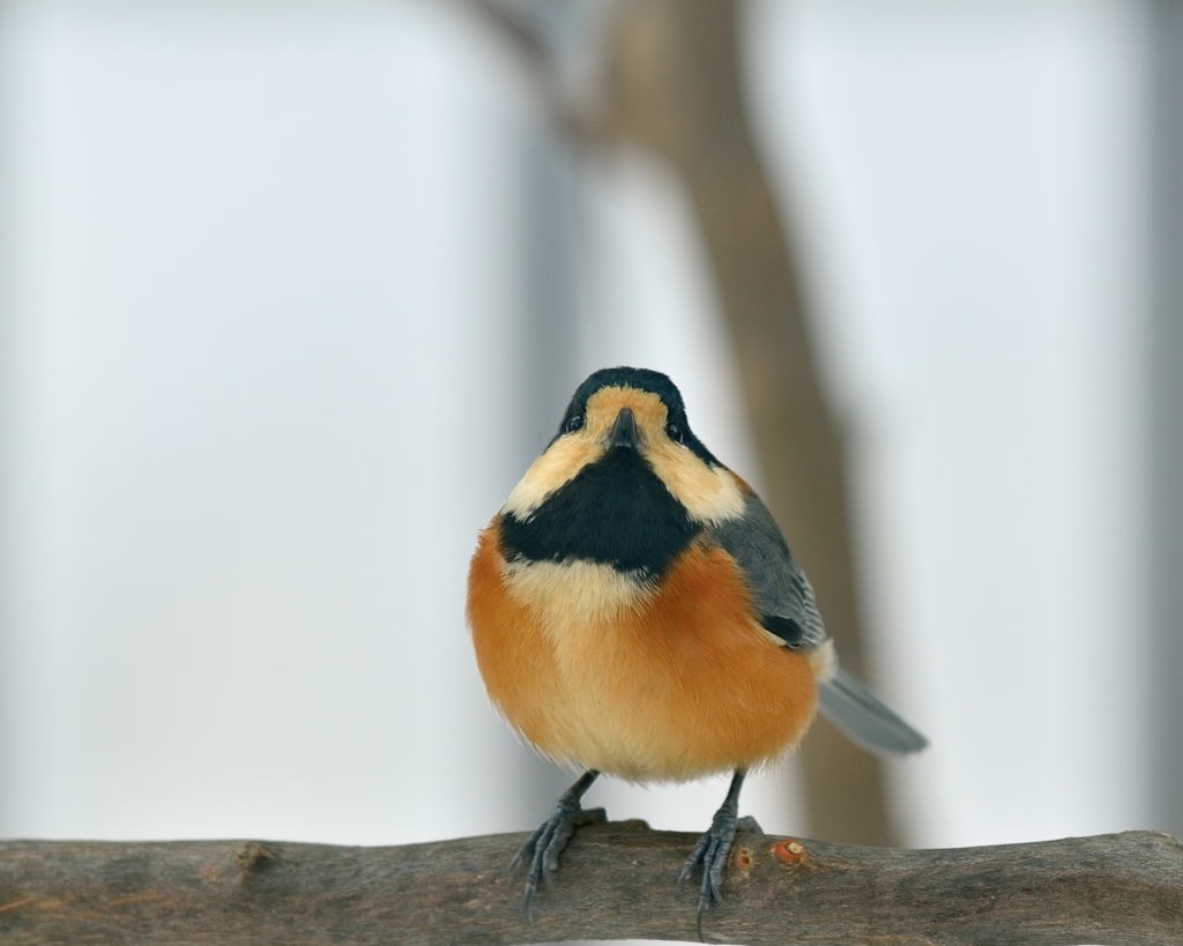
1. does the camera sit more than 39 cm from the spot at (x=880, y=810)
Yep.
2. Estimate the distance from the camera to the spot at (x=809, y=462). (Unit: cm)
52.1
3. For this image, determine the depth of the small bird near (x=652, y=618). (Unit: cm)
36.2
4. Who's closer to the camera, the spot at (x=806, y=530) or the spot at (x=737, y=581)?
spot at (x=737, y=581)
